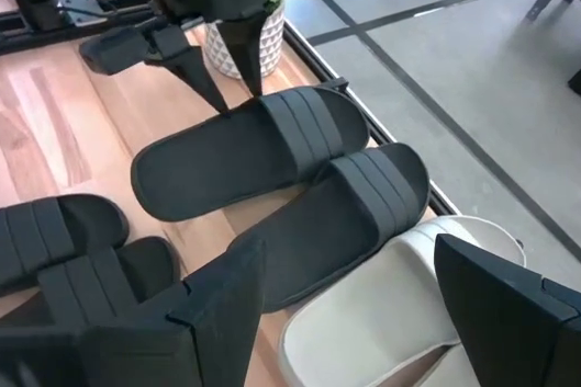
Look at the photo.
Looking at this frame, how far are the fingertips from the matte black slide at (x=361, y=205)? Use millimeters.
Something like 237 mm.
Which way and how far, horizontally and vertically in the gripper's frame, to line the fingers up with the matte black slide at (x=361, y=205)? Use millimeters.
Shift 26 mm to the right and 79 mm down.
